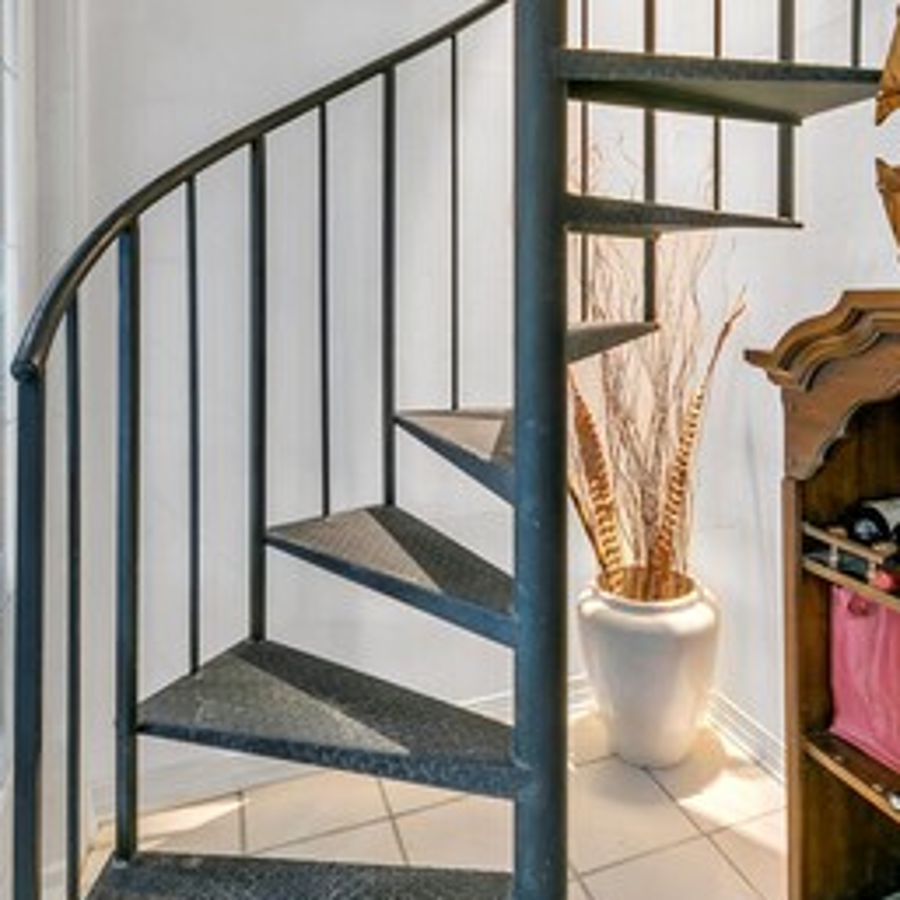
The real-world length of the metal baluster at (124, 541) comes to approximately 3 feet.
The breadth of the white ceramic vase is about 1 foot.
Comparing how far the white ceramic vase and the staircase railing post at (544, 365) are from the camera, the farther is the white ceramic vase.
